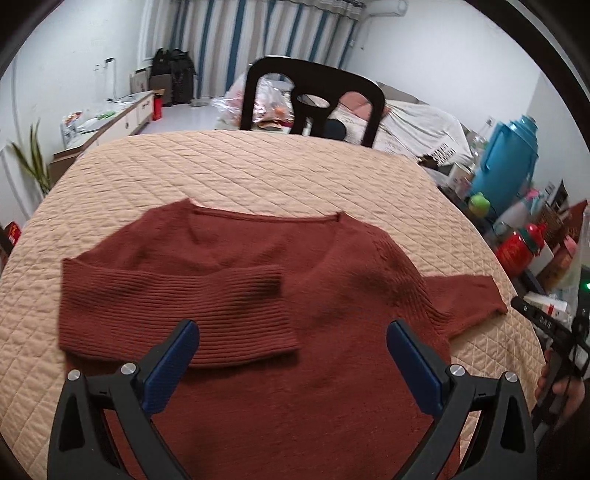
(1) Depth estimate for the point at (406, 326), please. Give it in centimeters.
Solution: 9.7 centimeters.
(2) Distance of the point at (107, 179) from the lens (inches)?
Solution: 9.8 inches.
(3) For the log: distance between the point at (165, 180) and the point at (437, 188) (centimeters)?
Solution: 57.9 centimeters.
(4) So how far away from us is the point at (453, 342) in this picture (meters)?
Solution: 0.194 meters.
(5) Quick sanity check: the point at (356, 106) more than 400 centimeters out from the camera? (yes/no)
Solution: No.
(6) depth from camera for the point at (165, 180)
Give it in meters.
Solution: 0.269 meters.
